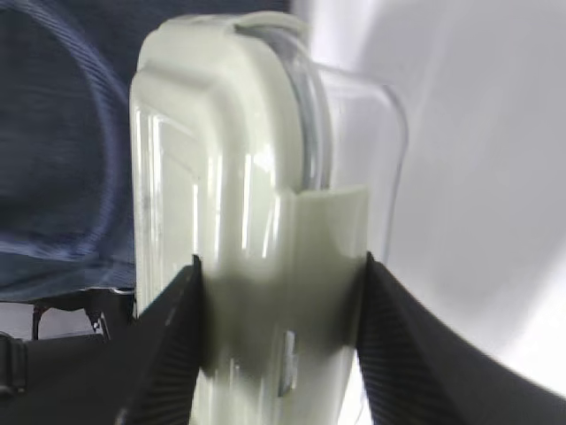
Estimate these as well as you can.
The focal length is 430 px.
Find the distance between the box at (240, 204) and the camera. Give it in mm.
96 mm

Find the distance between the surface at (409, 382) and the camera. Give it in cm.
7.4 cm

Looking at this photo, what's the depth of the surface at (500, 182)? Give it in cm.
15.7 cm

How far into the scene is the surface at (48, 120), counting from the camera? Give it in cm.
21.3 cm

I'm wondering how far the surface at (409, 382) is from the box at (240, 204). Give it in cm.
4.8 cm

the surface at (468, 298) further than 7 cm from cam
Yes

